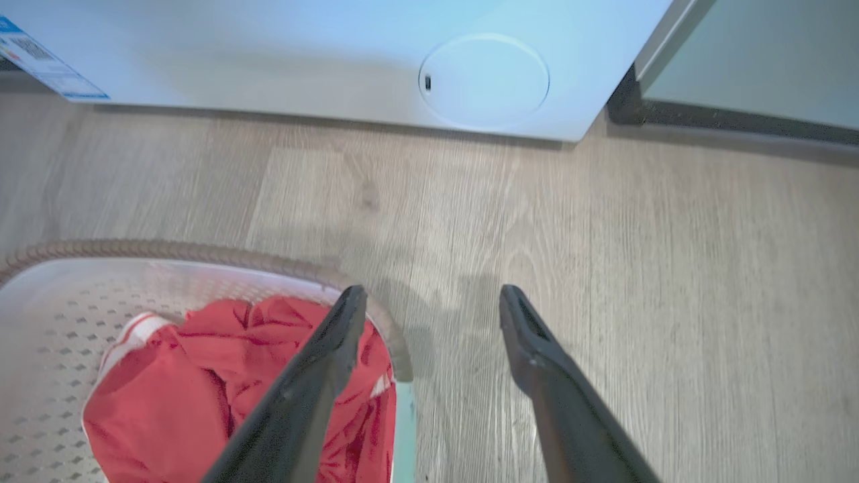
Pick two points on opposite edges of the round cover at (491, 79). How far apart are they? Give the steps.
Physical size ~ 10.5 cm
Edges: (420, 76), (548, 82)
Size in the image = sqrt((548 - 420)**2 + (82 - 76)**2) = 128 px
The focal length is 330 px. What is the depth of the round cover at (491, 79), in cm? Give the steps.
Depth = focal length * physical size / size in the image = 330 * 10.5 / 128 = 27.1 cm
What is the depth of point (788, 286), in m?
0.329
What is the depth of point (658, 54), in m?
0.246
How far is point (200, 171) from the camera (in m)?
0.383
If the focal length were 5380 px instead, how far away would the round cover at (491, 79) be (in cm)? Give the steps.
Depth = focal length * physical size / size in the image = 5380 * 10.5 / 128 = 441.3 cm
